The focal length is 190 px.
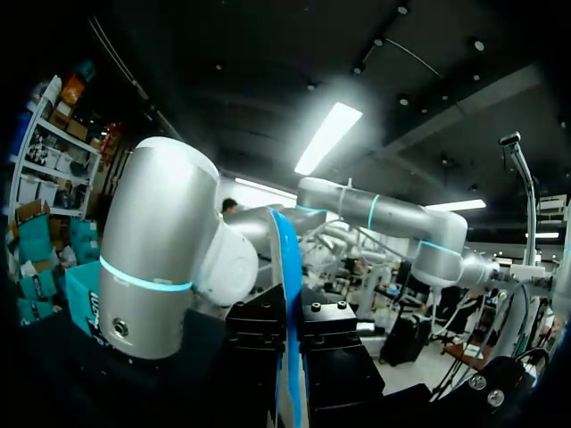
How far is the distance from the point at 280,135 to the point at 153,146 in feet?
11.316

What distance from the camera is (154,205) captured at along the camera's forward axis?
0.104m

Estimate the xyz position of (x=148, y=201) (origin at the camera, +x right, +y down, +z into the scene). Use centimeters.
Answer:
(-9.7, -1.2, 10.1)

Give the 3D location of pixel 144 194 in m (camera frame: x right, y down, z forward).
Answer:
(-0.099, -0.017, 0.099)

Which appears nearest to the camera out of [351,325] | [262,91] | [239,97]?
[351,325]

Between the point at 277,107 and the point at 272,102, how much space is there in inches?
5.11

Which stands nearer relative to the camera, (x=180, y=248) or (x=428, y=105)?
(x=180, y=248)

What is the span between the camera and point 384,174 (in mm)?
3360

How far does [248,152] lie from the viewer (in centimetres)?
429.9

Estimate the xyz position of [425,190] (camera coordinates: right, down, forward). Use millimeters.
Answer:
(2822, -610, 3211)

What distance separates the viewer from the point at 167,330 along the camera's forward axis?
0.359 ft

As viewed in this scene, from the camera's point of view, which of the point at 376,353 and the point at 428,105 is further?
the point at 376,353

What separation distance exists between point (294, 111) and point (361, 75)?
1.198 m

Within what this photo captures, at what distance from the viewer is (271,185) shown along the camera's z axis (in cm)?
490.2

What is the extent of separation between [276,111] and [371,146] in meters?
1.583

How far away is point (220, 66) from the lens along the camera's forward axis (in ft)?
5.629

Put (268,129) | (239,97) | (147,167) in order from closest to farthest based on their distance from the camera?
(147,167) < (239,97) < (268,129)

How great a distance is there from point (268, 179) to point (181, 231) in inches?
190.91

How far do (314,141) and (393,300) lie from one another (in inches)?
84.80

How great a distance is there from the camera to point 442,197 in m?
3.095

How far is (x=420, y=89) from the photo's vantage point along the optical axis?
1.265m

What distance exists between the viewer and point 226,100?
8.115ft

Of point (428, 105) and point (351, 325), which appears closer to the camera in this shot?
point (351, 325)
